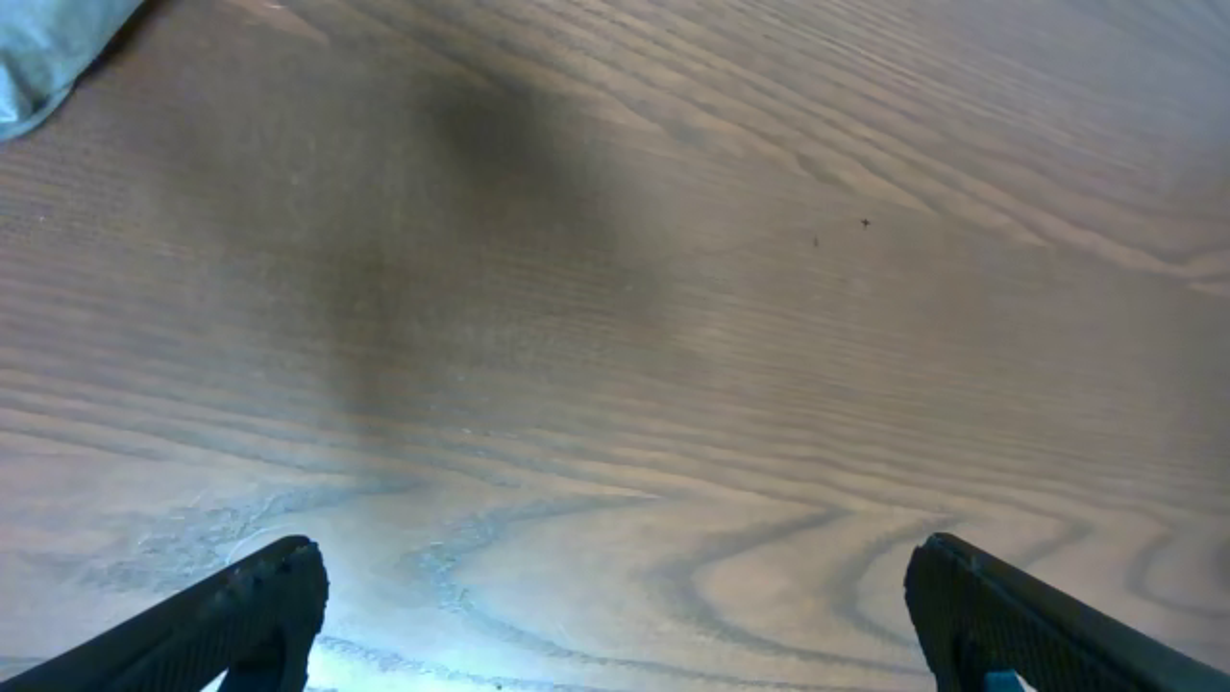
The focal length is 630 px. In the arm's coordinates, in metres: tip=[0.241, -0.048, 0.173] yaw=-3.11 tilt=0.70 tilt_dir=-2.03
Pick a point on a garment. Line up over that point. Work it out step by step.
Garment: pixel (58, 31)
Where the gripper would land: (457, 484)
Gap right in the picture ≈ -0.139 m
Gap up in the picture ≈ 0.151 m
Picture right, in the arm's axes = (cos(yaw), sin(yaw)) = (cos(-3.11), sin(-3.11)) = (-1.000, -0.032)
Picture up, in the arm's axes = (-sin(yaw), cos(yaw)) = (0.032, -1.000)
Move = gap right * picture right + gap up * picture up = -0.139 * (-1.000, -0.032) + 0.151 * (0.032, -1.000) = (0.144, -0.147) m
Target = tip + move = (0.241, -0.048) + (0.144, -0.147) = (0.385, -0.195) m
Length of the move = sqrt(0.144^2 + (-0.147)^2) = 0.206 m
Lined up to begin with (within 0.02 m)? 0.206 >= 0.02, so no
